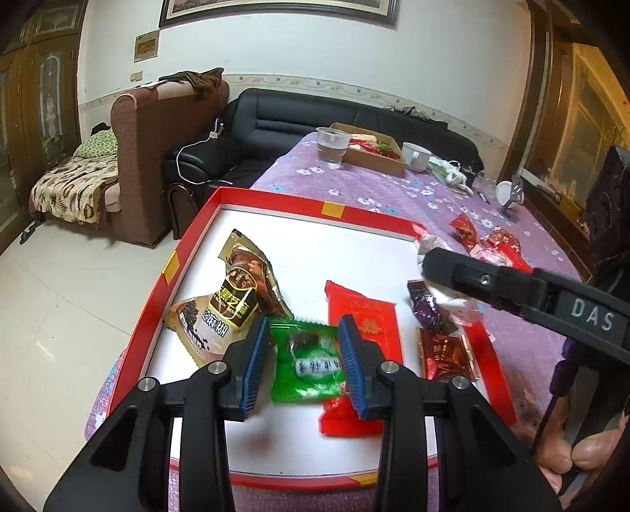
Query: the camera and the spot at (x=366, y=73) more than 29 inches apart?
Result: yep
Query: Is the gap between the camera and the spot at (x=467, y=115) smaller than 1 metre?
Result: nope
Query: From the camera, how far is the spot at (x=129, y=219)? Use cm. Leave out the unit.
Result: 114.7
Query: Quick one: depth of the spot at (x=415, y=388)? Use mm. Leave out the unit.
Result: 64
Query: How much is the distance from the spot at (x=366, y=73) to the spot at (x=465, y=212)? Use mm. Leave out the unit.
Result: 1534
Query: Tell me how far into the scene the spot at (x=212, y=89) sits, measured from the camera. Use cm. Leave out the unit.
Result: 112.8
